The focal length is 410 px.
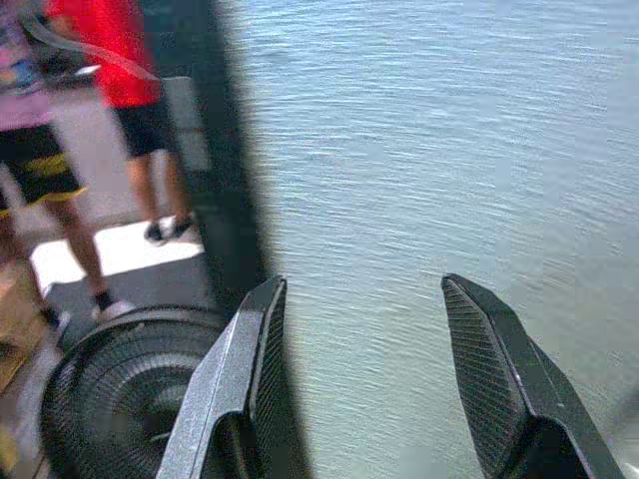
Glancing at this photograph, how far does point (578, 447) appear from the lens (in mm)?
61

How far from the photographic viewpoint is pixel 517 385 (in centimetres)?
7.0

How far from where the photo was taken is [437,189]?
21.2 cm

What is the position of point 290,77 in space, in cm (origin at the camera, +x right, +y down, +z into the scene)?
(-1.1, -6.6, 17.0)

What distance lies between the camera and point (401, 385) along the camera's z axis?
0.275 m

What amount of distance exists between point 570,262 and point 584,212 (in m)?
0.035

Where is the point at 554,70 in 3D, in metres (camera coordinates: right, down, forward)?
(0.114, -0.079, 0.195)

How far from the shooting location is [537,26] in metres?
0.183

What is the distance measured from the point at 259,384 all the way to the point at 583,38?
0.216m

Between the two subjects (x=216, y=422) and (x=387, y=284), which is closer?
(x=216, y=422)

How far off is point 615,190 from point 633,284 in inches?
3.39

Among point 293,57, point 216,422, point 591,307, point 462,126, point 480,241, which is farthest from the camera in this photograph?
point 591,307

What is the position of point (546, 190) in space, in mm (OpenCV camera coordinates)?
(128, -25, 226)

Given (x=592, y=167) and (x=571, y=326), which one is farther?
(x=571, y=326)

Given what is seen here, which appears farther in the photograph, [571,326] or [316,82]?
[571,326]

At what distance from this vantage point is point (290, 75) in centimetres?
17.0

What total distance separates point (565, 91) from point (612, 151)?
0.053 m

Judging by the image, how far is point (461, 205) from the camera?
0.219 metres

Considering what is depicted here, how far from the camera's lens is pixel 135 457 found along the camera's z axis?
55.4cm

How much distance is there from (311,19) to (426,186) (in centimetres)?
9.7

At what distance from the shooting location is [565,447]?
0.063 m

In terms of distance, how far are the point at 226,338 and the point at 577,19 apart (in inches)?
8.27

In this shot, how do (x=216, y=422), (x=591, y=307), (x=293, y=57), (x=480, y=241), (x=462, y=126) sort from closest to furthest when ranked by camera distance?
1. (x=216, y=422)
2. (x=293, y=57)
3. (x=462, y=126)
4. (x=480, y=241)
5. (x=591, y=307)
